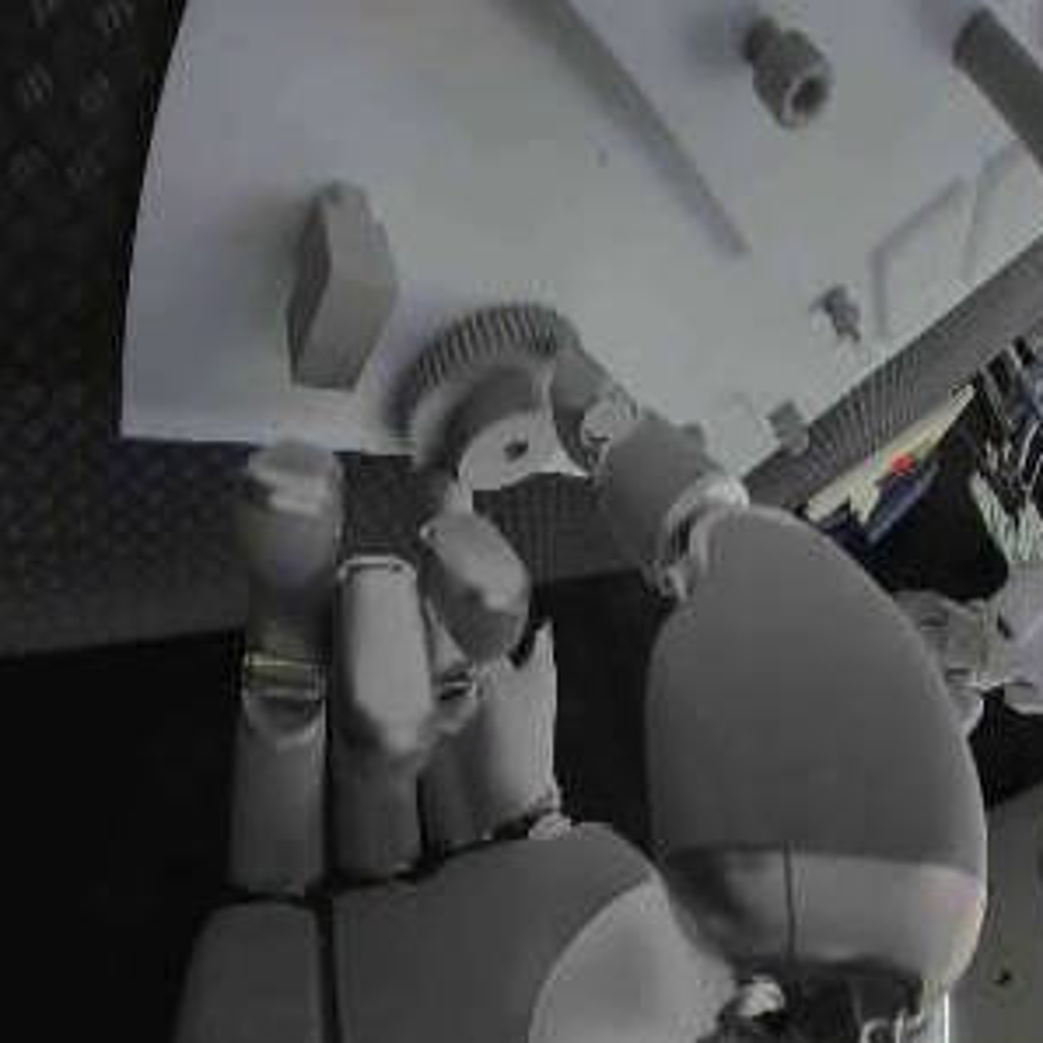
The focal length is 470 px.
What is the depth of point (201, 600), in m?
0.157
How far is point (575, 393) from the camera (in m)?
0.110
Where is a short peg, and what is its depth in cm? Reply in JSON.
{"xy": [785, 68], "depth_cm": 5.7}
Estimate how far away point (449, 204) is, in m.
0.085
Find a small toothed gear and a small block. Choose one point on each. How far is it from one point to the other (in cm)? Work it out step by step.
Small toothed gear: at (484, 376), depth: about 11.7 cm
Small block: at (341, 278), depth: about 6.0 cm
Gap across the image: about 1.3 cm
Depth gap = 11.7 - 6.0 = 5.7 cm
Total distance = sqrt(gap across the image^2 + depth gap^2) = sqrt(1.3^2 + 5.7^2) = 5.8 cm
